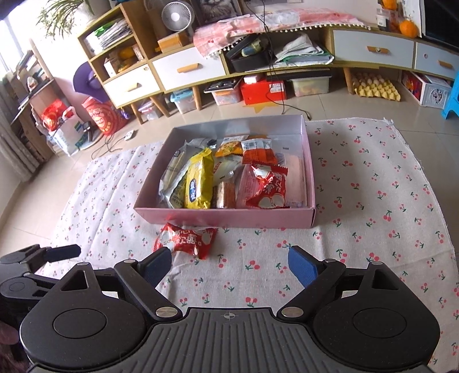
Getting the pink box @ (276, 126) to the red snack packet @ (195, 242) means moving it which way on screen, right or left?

Left

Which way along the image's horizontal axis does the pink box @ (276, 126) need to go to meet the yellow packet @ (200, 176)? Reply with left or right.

Left

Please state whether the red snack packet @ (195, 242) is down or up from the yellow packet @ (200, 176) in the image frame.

Down

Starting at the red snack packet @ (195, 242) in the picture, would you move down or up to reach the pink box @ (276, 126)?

Up

